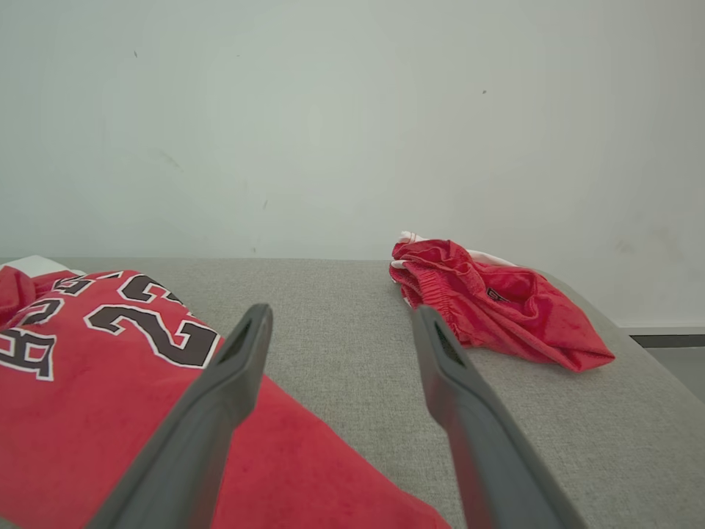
Question: Say the depth of pixel (372, 361). (Unit: cm)
Answer: The camera sees pixel (372, 361) at a depth of 27.2 cm.

Question: Which is more close to camera, pixel (65, 67) or pixel (297, 365)?
Answer: Of pixel (65, 67) and pixel (297, 365), the camera is closer to pixel (297, 365).

Question: I'd like the distance from the camera to pixel (593, 283). (Unit: cm)
Answer: The range from the camera to pixel (593, 283) is 76.5 cm.

